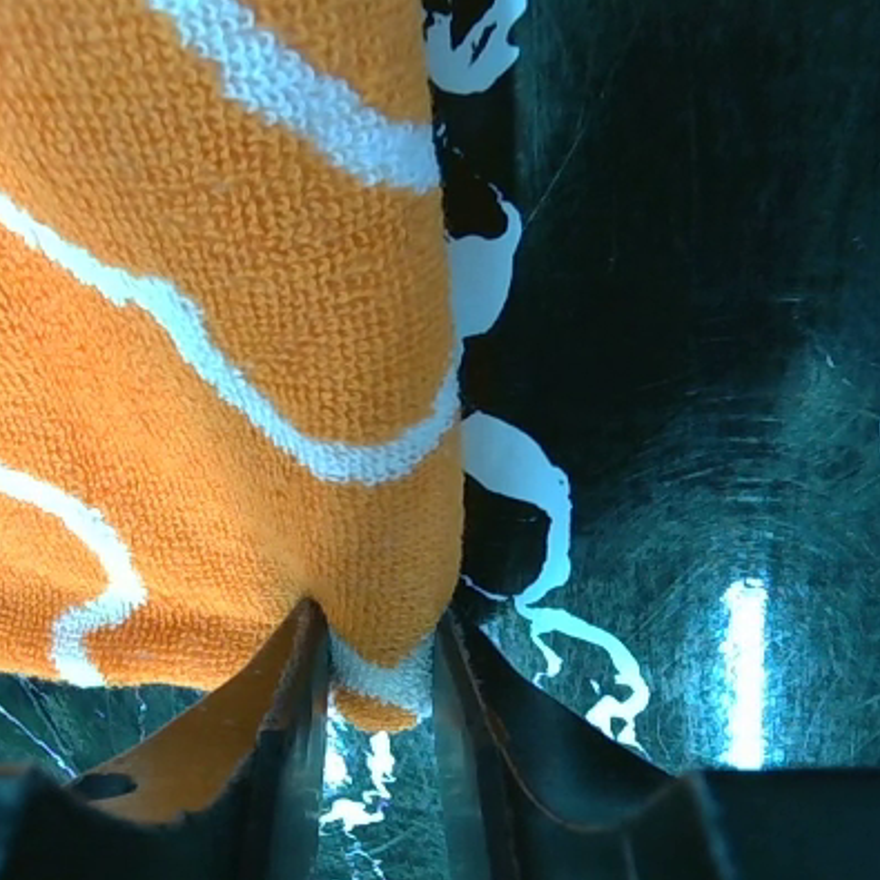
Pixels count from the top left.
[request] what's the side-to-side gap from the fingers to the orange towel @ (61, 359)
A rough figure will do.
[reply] 0.05 m left
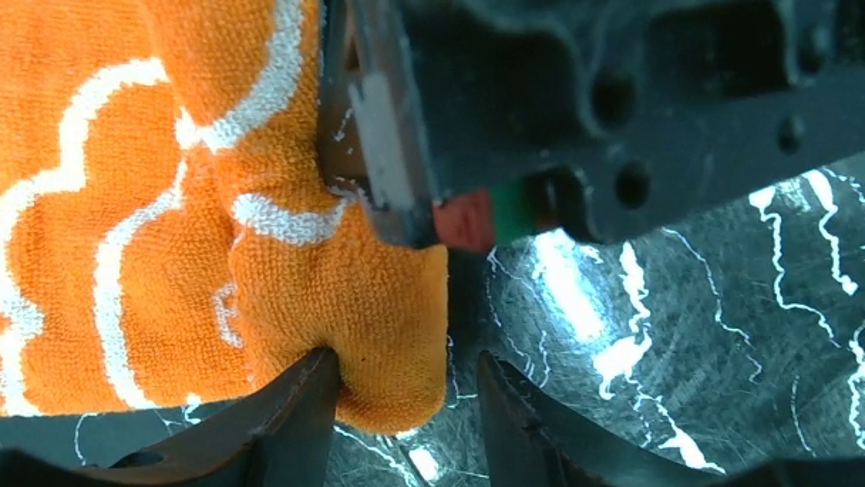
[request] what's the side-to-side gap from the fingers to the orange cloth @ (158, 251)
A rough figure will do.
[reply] 0.06 m left
